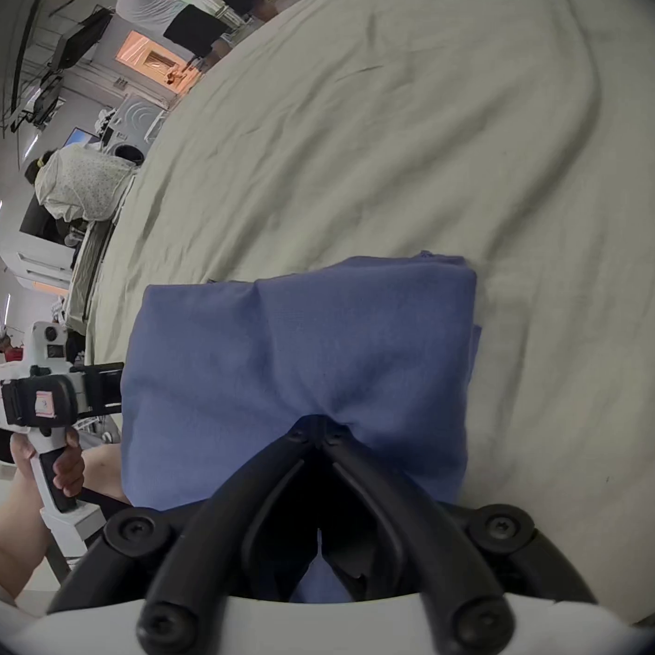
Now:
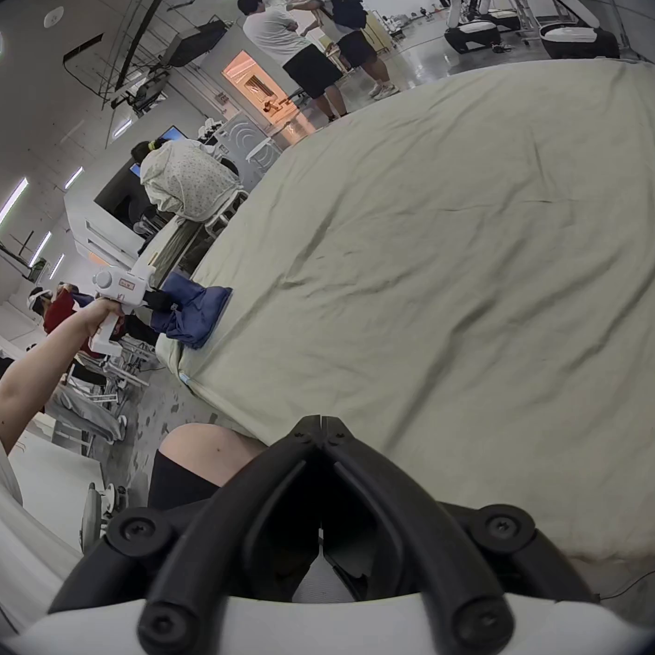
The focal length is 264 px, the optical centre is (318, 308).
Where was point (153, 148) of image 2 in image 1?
[41, 164]
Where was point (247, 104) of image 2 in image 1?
[148, 82]
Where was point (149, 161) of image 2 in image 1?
[40, 179]
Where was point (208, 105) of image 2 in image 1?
[109, 95]
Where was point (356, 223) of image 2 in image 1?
[178, 185]
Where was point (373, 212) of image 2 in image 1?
[191, 166]
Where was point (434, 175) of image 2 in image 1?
[249, 96]
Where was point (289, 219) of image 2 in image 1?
[145, 198]
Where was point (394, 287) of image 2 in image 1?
[186, 255]
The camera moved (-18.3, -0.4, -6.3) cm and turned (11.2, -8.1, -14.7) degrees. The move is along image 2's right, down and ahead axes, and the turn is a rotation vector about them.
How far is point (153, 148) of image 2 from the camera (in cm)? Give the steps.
Match in image 1: (41, 164)
Lens distortion: too large to triangulate
Depth ≈ 117.4 cm
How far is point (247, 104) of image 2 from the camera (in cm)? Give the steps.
Match in image 1: (148, 82)
Lens distortion: too large to triangulate
Depth ≈ 614.2 cm
